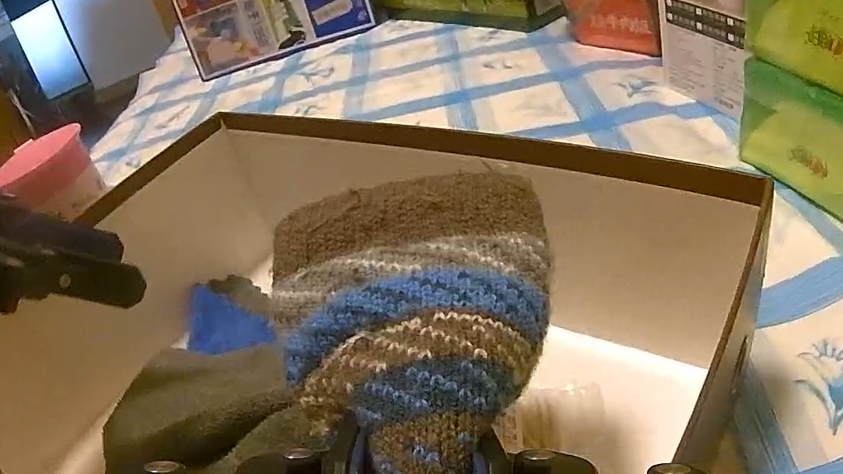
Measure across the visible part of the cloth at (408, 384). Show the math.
Real span: about 5.3 cm
Endpoints: (289, 384), (524, 384)
Span in pixels = 524 - 289 = 235 px
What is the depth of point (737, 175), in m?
0.211
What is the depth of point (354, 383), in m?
0.128
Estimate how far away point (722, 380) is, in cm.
17.2
